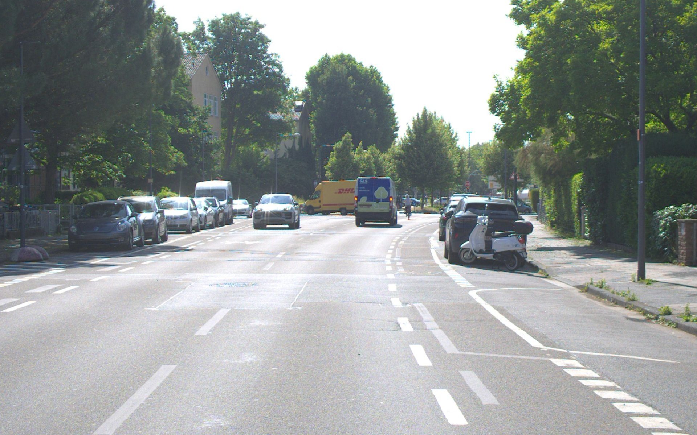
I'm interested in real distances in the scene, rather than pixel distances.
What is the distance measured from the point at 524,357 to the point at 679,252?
57.6ft

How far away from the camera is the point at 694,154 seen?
104 feet

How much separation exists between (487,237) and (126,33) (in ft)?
53.7

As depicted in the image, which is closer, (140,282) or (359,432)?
(359,432)

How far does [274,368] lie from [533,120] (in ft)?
99.2

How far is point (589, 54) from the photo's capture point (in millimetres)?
35062

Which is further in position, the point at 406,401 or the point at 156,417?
the point at 406,401

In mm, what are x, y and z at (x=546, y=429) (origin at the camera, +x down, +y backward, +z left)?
(1419, -8194, -1316)

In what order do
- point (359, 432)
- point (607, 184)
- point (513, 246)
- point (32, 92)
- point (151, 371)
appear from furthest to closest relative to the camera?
point (607, 184), point (32, 92), point (513, 246), point (151, 371), point (359, 432)

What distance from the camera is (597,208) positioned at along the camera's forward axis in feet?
130

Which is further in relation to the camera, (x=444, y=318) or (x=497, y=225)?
(x=497, y=225)

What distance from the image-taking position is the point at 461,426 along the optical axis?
26.2 feet

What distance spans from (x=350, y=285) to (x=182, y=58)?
22.1 meters

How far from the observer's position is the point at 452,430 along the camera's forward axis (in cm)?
796

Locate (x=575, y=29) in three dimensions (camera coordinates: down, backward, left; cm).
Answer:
(-515, -3518, -649)

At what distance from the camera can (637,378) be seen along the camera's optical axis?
1056 centimetres

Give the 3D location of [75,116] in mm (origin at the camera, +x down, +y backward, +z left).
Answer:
(-3043, -39399, 8574)

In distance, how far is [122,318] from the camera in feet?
48.9

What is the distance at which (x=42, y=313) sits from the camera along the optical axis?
51.3ft

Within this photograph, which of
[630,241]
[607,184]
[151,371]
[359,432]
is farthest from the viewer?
[607,184]

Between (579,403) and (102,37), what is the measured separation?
32.4m

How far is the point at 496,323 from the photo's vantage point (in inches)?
593

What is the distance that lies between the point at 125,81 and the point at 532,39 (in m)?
12.9
